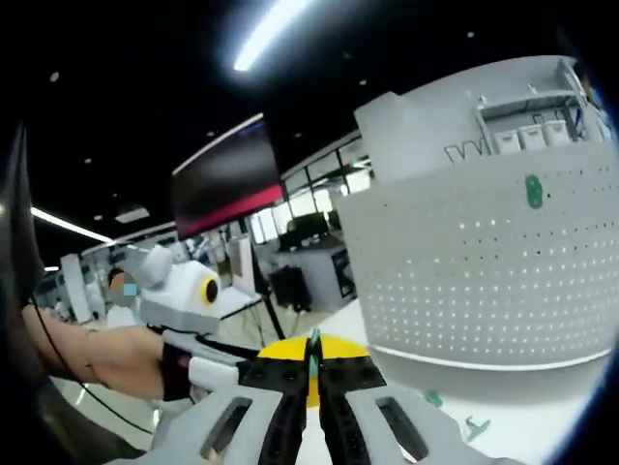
the spot at <338, 263> depth estimate - 251.4 cm
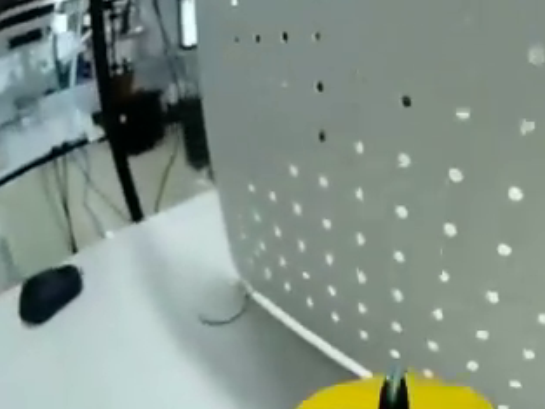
the spot at <274, 385> depth estimate - 26.2 cm
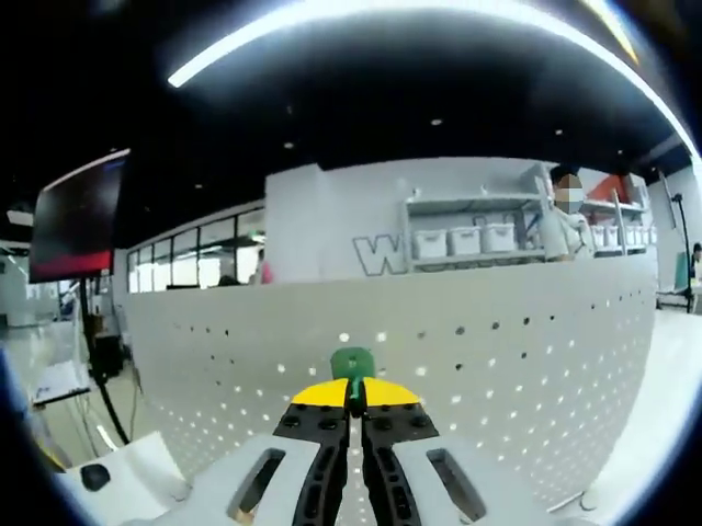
the white pegboard at <494, 362> depth estimate - 13.1 cm
